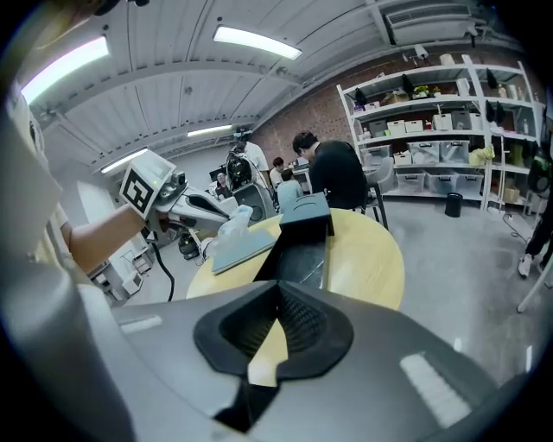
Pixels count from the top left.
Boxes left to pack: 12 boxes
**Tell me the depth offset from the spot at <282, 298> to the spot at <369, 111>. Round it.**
132 cm

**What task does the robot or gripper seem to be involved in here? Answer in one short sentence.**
It seems to be handling or packing things around a box on a round table.

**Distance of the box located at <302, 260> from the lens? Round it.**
30 cm

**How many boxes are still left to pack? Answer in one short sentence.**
There are 12 boxes left to pack.

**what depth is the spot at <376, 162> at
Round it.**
163 cm

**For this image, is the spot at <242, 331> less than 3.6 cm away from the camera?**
no

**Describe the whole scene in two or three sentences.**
A wide-angle view shows a workshop or lab with a light-coloured round table in front, holding a dark open box and a flat grey-blue item. Another robotic gripper with a black-and-white square marker is at the left, and several people are farther back. White shelves full of bins and other items stand by a brick wall, under bright ceiling lights.

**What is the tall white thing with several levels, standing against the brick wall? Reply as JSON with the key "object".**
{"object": "shelving unit"}

